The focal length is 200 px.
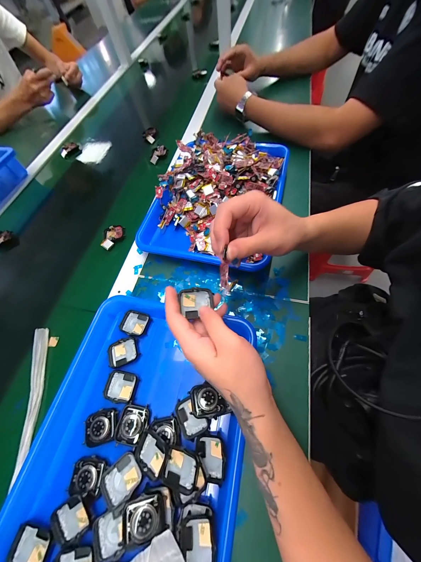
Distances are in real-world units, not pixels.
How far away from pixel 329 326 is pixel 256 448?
0.921 ft

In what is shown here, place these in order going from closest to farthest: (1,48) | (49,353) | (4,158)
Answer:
(49,353) < (4,158) < (1,48)

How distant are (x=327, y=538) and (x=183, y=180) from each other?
0.501 metres

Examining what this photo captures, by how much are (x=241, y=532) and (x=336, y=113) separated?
2.233ft

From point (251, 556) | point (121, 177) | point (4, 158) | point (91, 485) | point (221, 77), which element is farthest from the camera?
point (121, 177)

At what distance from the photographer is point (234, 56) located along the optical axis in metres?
0.545

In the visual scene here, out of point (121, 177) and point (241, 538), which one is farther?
point (121, 177)

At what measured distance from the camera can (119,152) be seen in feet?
3.775

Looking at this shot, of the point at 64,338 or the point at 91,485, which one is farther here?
the point at 64,338

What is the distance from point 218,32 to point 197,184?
2.745 ft

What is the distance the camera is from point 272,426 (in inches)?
6.94

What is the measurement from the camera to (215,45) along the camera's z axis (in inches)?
32.42

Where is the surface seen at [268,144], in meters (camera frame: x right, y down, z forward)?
(0.130, -0.307, 0.459)

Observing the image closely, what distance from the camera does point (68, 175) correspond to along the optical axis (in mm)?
968

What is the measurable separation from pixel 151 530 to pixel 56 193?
1278 millimetres

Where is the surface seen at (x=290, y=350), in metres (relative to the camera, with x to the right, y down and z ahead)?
(0.117, 0.101, 0.298)

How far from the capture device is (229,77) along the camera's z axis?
554mm

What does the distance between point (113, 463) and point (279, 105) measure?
724 mm

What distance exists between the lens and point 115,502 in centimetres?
22.7

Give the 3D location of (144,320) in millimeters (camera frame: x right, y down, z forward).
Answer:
(-108, 64, 332)

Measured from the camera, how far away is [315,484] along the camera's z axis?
0.645 ft

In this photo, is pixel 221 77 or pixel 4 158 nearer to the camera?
pixel 4 158

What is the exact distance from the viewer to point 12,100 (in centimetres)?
67.3
